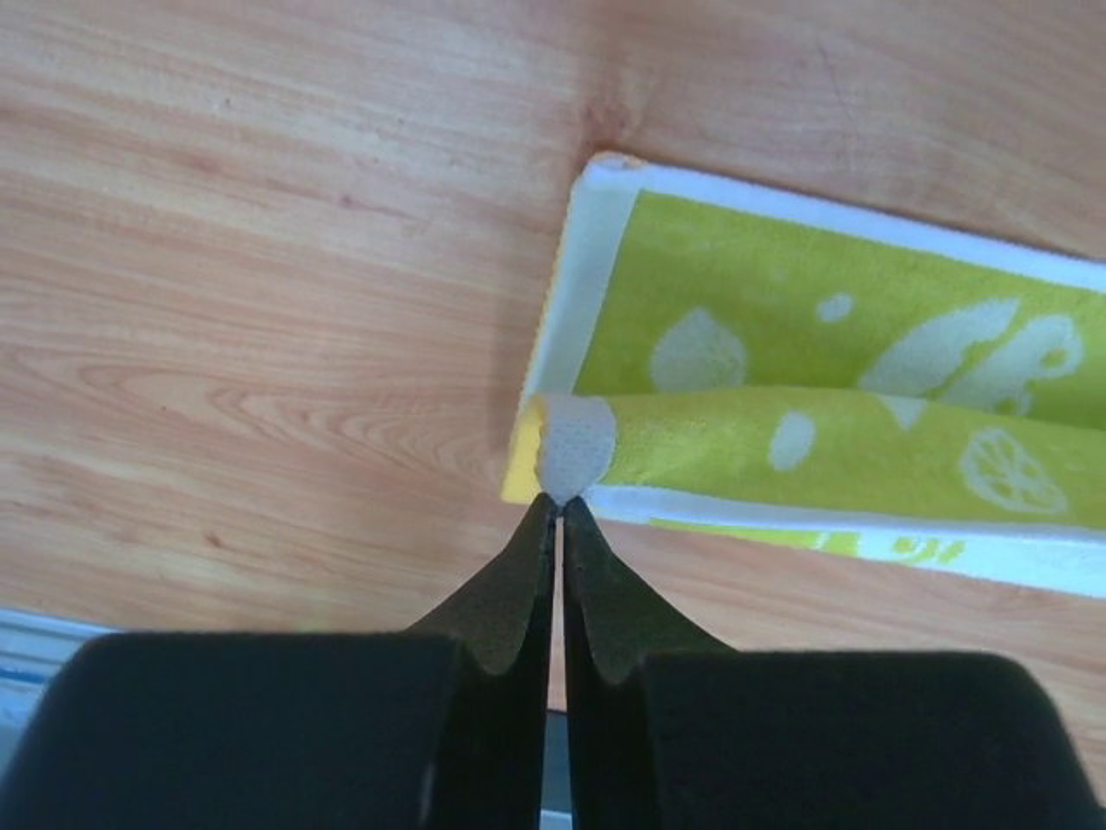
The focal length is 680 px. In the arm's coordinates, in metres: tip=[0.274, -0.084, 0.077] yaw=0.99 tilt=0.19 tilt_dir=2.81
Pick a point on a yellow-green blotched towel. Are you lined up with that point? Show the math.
Yellow-green blotched towel: pixel (769, 363)
Where the gripper would land: (572, 349)
Offset right in the image ≈ 0.058 m
Offset up in the image ≈ -0.003 m
Image right, in the arm's axes = (cos(yaw), sin(yaw)) = (cos(0.99), sin(0.99)) = (0.549, 0.836)
Image up, in the arm's axes = (-sin(yaw), cos(yaw)) = (-0.836, 0.549)
Move = offset right * image right + offset up * image up = 0.058 * (0.549, 0.836) + (-0.003) * (-0.836, 0.549) = (0.034, 0.047) m
Goal = tip + move = (0.274, -0.084) + (0.034, 0.047) = (0.308, -0.037) m
Length of the move = sqrt(0.034^2 + 0.047^2) = 0.058 m
Lined up (within 0.02 m)? 0.058 >= 0.02, so no
